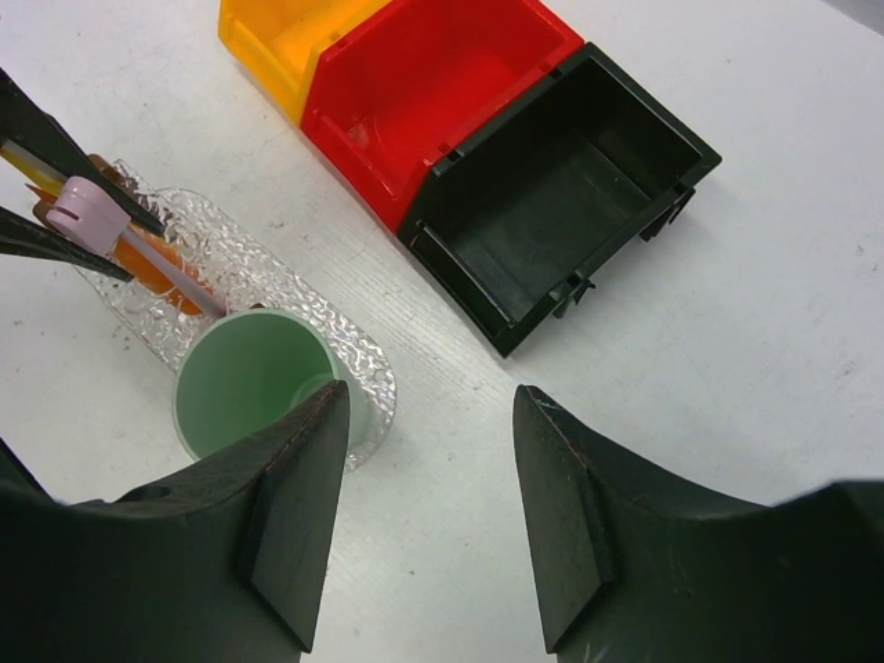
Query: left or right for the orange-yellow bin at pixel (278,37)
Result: Left, as far as I can tell.
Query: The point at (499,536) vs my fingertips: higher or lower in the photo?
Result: In the photo, the point at (499,536) appears lower than the fingertips.
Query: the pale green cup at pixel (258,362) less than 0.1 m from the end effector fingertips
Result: no
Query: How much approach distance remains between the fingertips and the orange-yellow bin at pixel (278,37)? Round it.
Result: Roughly 42 cm ahead of the tips.
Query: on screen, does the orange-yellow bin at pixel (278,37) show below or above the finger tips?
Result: The orange-yellow bin at pixel (278,37) appears above the finger tips in the image.
